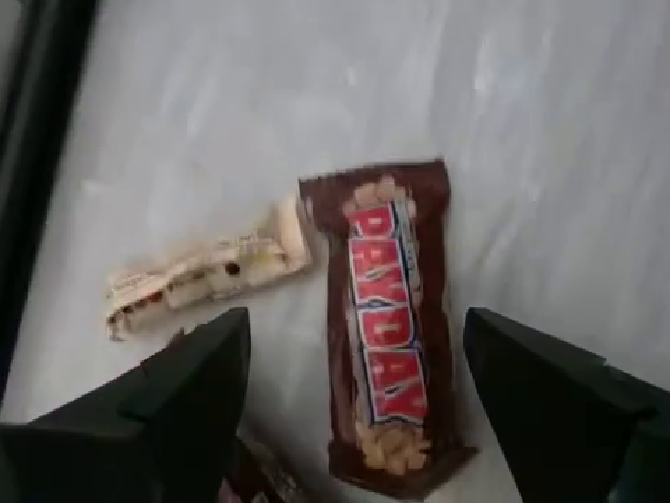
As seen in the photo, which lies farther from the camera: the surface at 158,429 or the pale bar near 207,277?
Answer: The pale bar near 207,277
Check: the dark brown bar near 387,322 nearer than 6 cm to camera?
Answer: No
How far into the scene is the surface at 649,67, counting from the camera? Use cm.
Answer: Around 12.6 cm
